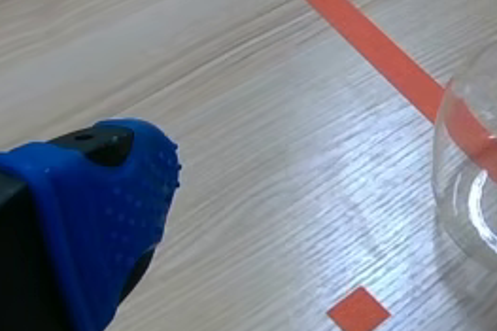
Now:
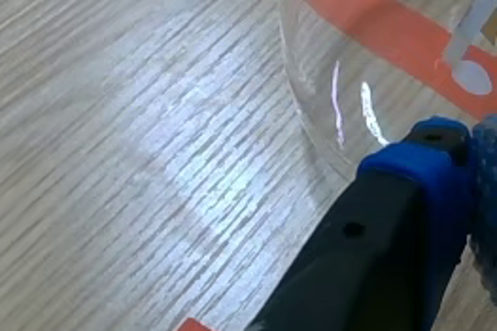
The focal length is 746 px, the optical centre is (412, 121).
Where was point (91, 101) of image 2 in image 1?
[332, 169]
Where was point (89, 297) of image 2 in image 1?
[317, 265]
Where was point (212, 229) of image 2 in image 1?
[380, 246]
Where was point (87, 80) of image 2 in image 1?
[332, 157]
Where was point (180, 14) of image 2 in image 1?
[385, 130]
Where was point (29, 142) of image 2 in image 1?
[300, 184]
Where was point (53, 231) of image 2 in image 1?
[305, 231]
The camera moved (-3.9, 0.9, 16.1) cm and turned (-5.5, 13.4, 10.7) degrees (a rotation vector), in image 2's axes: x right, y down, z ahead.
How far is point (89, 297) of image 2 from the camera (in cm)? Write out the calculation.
Same point in image 1: (317, 265)
Lens distortion: small
Without the rotation = (317, 265) rotated by (5.5, -13.4, -10.7) degrees = (158, 230)
Shift in x = 158 - 89 = 69 px
Pixels from centre = 158 - 412 = -254 px
Depth = (focal length * move right - pixels from centre * move ahead) / shift = (746 * (-3.9) - (-254) * 16.1) / 69 = (-2909.4 - (-4089.4)) / 69 = 1180 / 69 = 17.1 cm
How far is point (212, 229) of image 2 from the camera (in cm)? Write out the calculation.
Same point in image 1: (380, 246)
Lens distortion: small
Without the rotation = (380, 246) rotated by (5.5, -13.4, -10.7) degrees = (221, 197)
Shift in y = 197 - 229 = -32 px
Pixels from centre = 197 - 121 = 76 px
Depth = (focal length * move down - pixels from centre * move ahead) / shift = (746 * 0.9 - 76 * 16.1) / (-32) = (671.4 - 1223.6) / (-32) = -552.2 / (-32) = 17.3 cm
